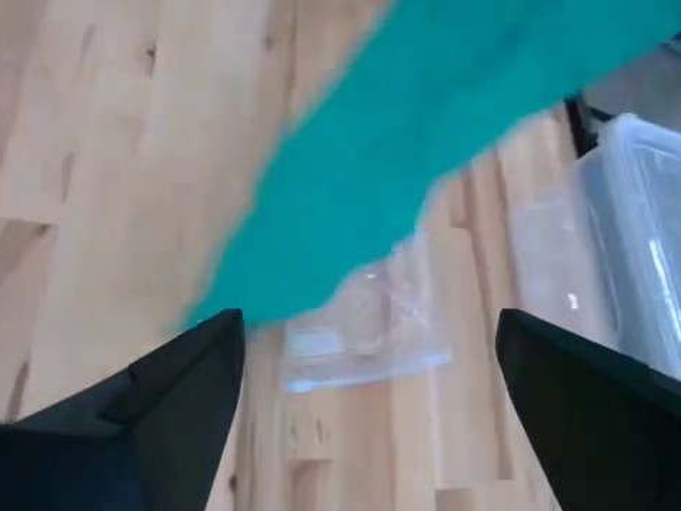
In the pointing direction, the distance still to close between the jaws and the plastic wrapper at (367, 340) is 25.5 cm.
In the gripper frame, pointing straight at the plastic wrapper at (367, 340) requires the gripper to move down.
